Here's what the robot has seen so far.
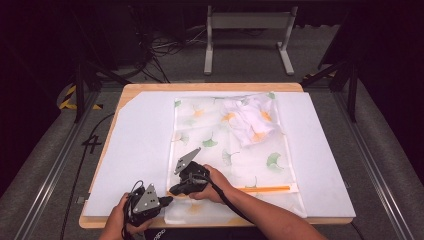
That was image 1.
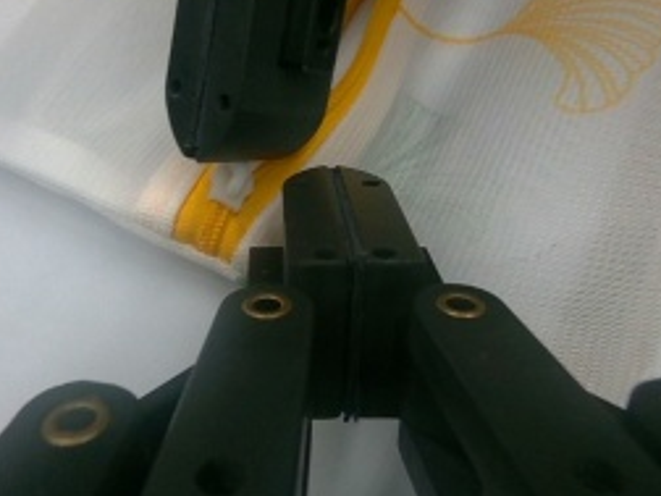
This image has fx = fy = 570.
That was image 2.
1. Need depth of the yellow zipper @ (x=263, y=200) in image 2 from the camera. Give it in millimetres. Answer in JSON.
{"result_mm": 103}
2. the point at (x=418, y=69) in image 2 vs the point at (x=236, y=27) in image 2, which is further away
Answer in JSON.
{"result": "point at (x=418, y=69) in image 2"}
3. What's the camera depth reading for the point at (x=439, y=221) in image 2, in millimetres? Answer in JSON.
{"result_mm": 113}
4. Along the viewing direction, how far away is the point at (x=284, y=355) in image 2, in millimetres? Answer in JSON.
{"result_mm": 63}
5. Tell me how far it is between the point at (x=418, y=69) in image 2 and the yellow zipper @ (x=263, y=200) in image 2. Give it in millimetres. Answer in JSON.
{"result_mm": 51}
